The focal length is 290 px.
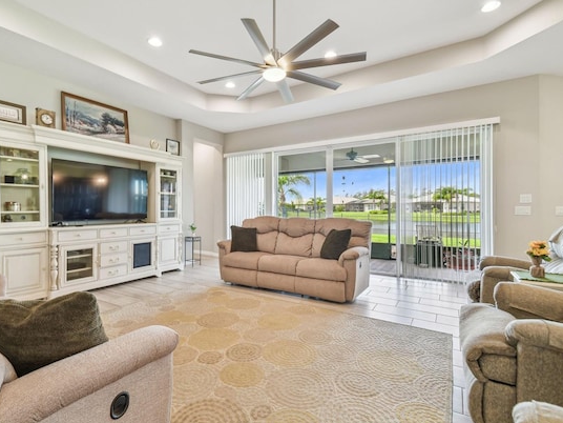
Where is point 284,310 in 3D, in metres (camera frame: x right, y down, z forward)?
(0.03, 1.13, 3.26)

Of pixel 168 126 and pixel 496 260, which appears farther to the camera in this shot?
pixel 168 126

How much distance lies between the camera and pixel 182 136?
580 centimetres

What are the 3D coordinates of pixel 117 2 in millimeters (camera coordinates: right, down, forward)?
(-1670, -2113, 2913)

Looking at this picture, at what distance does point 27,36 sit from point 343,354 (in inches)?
174

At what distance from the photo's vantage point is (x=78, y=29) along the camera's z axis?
11.0 feet

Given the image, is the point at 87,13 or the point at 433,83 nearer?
the point at 87,13

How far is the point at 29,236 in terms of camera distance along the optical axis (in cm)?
341

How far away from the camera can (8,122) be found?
11.0ft

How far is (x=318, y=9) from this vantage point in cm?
307

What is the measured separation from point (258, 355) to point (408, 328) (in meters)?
1.51

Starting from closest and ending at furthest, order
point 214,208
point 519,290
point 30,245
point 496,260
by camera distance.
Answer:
1. point 519,290
2. point 496,260
3. point 30,245
4. point 214,208

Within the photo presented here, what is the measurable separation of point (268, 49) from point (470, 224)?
376 centimetres

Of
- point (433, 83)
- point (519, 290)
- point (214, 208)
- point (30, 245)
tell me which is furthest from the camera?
point (214, 208)

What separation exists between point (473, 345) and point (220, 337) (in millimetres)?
1948

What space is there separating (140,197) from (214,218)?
2326 millimetres

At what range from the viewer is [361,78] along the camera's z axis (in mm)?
4369

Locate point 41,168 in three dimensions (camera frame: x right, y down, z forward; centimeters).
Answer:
(-303, -54, 357)

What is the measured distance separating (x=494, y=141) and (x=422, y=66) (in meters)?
1.50

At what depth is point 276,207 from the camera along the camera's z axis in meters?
6.28

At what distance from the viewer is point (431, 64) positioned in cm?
389

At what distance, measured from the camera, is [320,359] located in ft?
7.36

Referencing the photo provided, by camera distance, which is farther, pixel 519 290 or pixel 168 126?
pixel 168 126
